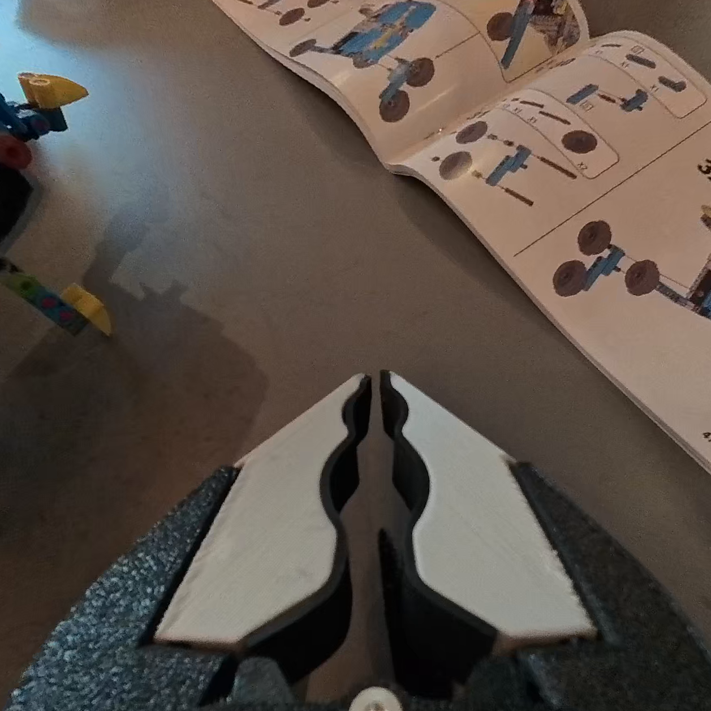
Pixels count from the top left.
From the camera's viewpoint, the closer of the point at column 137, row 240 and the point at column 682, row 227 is the point at column 682, row 227.
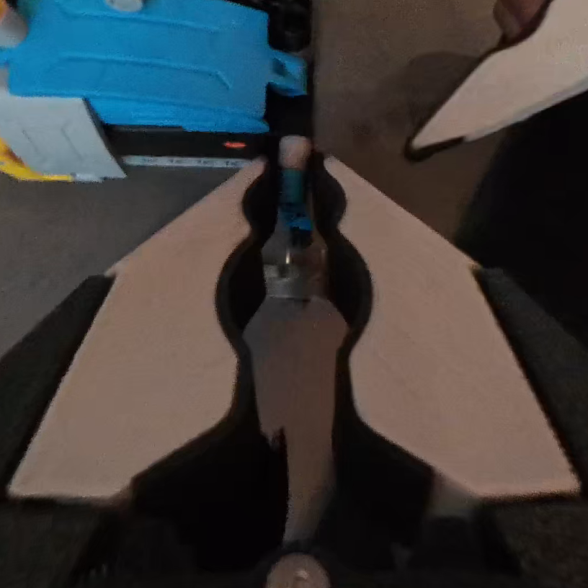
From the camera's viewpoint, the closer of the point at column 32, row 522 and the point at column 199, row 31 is the point at column 32, row 522.
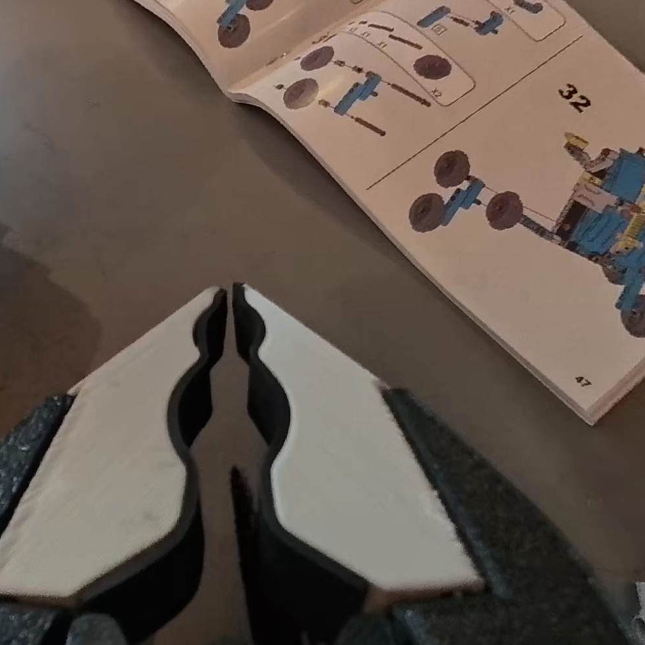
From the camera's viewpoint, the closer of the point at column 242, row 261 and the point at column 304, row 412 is the point at column 304, row 412.
